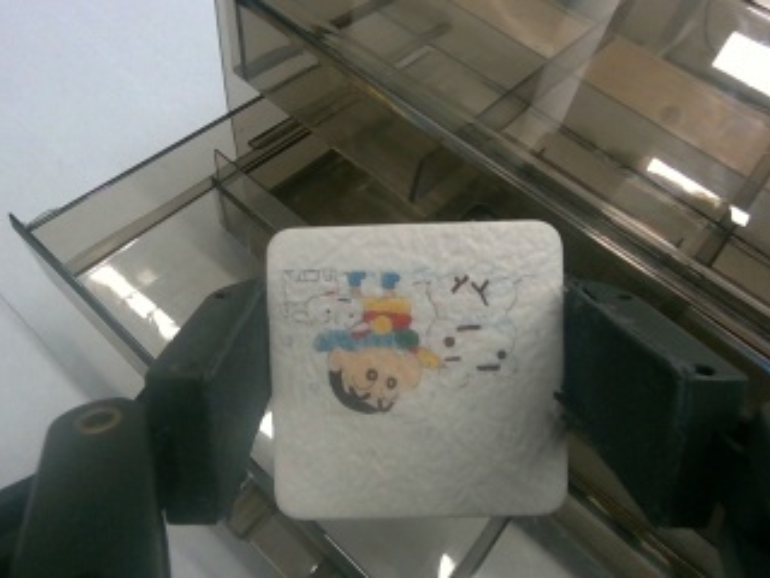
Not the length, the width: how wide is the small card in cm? approx. 4.8 centimeters
